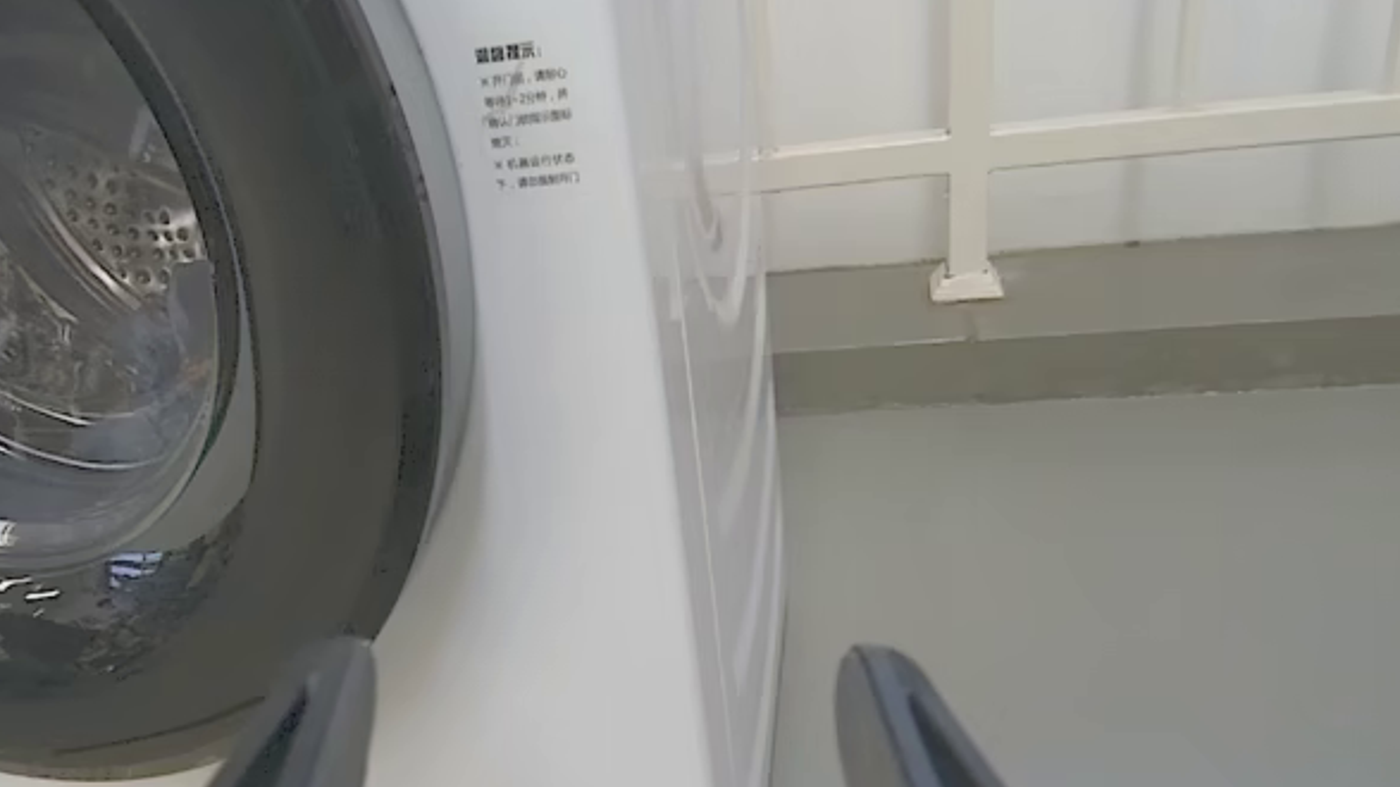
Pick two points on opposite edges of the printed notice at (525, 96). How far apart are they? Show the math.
Real size ≈ 4.6 cm
Edge pixels: (519, 41), (535, 188)
Apparent size = √((535 − 519)² + (188 − 41)²) = 148 px
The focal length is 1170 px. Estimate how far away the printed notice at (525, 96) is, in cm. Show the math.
Distance from the camera = focal length × real size ÷ apparent size = 1170 × 4.6 ÷ 148 = 36.4 cm
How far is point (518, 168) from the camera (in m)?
0.388
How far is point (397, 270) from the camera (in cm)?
36.8
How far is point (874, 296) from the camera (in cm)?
121.8
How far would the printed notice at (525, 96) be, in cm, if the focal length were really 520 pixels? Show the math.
Distance from the camera = focal length × real size ÷ apparent size = 520 × 4.6 ÷ 148 = 16.2 cm
